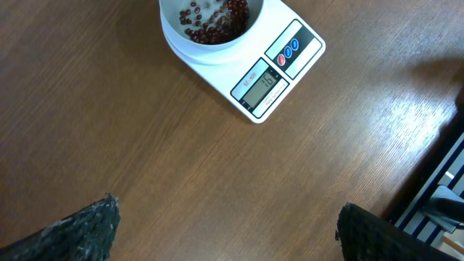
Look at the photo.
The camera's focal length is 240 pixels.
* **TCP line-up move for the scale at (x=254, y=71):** Right 3.0 cm, up 0.2 cm
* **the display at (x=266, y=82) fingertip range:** 25.9 cm
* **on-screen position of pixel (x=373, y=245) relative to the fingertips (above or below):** Below
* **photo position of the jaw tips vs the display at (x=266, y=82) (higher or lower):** Lower
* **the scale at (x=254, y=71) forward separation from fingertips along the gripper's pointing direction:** 25.9 cm
